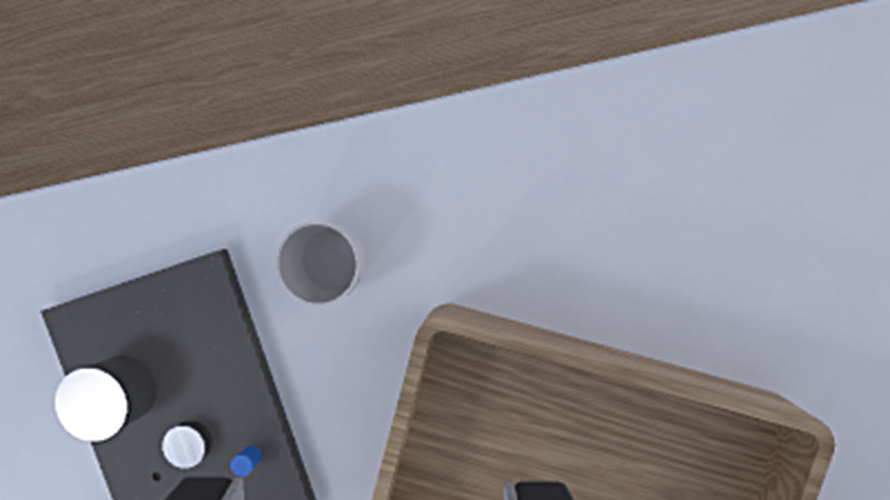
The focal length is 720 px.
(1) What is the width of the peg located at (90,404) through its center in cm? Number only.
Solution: 4.5
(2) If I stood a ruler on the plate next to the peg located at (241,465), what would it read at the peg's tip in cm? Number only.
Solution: 1.9
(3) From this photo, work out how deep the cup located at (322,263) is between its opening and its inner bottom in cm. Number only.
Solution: 4.1
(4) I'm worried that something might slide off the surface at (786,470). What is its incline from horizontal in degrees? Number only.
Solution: 90
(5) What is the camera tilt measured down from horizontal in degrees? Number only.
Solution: 85
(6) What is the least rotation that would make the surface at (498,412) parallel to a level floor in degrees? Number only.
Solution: 0
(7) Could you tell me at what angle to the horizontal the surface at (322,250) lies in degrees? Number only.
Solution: 1
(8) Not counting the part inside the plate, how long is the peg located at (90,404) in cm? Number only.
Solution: 4.2
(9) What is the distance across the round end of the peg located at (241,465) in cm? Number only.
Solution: 1.4
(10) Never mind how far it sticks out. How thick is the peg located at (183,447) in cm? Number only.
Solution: 2.8
